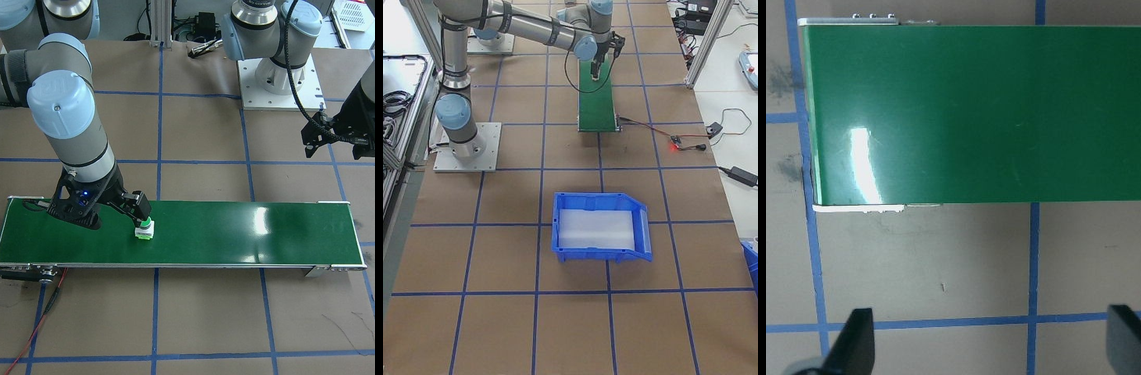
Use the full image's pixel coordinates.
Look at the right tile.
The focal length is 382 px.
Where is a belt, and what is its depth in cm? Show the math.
Pixel: (1020, 111)
Endpoints: (1010, 26), (1010, 201)
Span in the image = 201 - 26 = 175 px
Physical span ≈ 15.0 cm
Depth = focal length * physical span / span in the image = 382 * 15.0 / 175 = 32.7 cm
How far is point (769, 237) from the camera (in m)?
0.414
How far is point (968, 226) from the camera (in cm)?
42.1
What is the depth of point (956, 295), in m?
0.437
